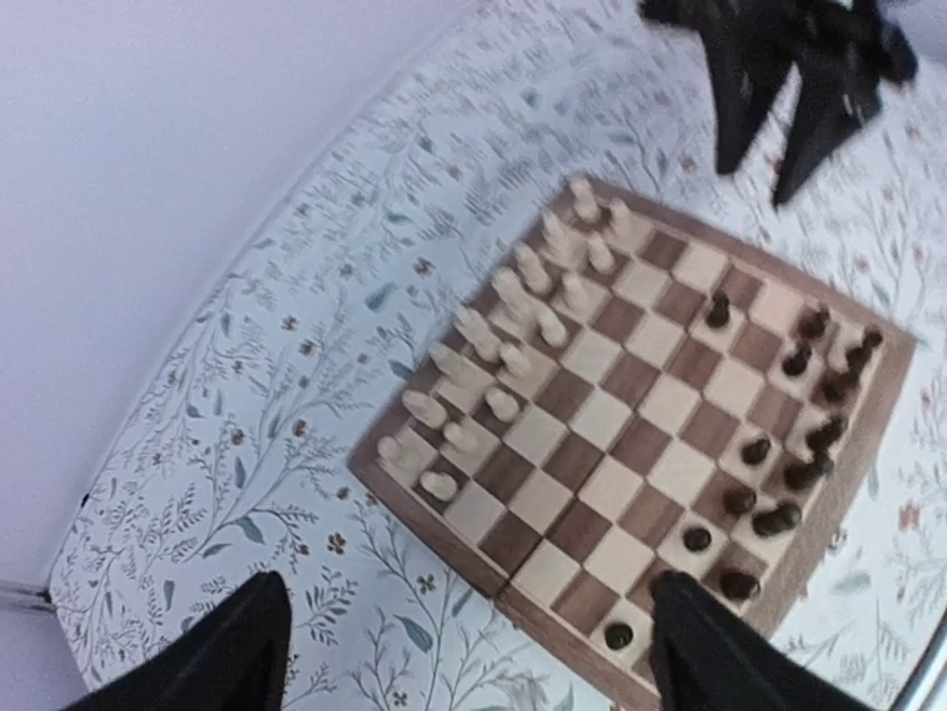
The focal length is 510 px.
How far away along the pointing direction is the board @ <577, 502> from the gripper fingertips? A rough figure will do.
=> ~15 cm.
Please say distance from gripper finger tip until the dark pawn @ <784, 517>. A rough figure will do.
=> ~20 cm.
How far do I need to slide sideways to line up with the board @ <577, 502>? A rough figure will do.
=> 6 cm right.
